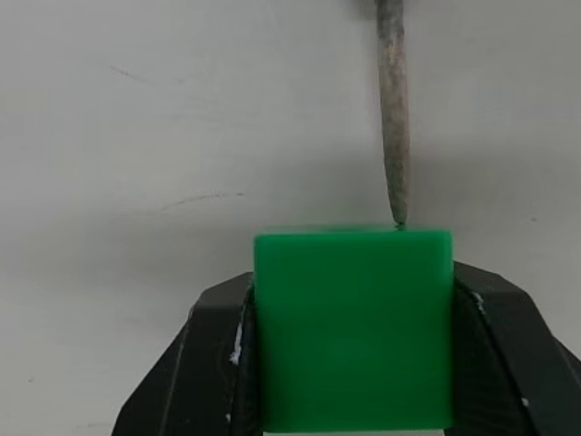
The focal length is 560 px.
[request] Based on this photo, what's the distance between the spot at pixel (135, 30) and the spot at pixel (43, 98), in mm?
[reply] 22
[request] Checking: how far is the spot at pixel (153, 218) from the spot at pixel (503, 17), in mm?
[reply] 77
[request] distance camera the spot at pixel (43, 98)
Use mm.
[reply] 108
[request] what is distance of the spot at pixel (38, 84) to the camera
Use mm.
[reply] 108
